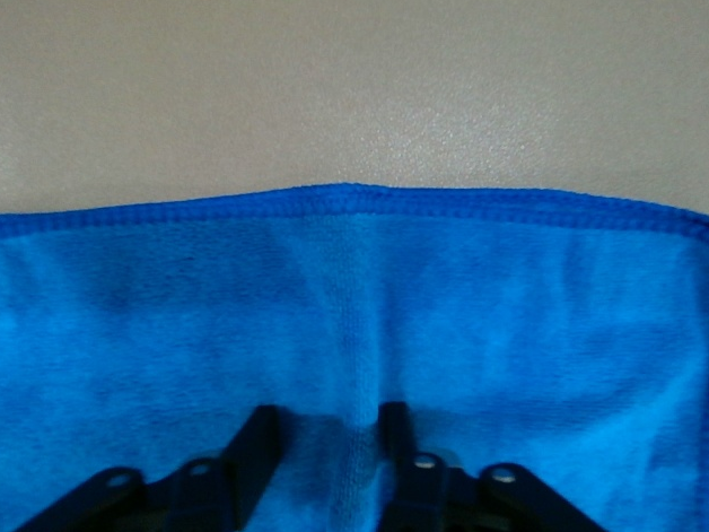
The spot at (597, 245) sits 6 inches from the camera.
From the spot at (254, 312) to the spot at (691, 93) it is 6 inches.
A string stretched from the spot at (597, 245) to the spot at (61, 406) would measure 7 inches.
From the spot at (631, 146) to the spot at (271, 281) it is 5 inches.
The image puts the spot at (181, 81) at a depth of 5 inches.
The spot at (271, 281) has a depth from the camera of 6 inches.
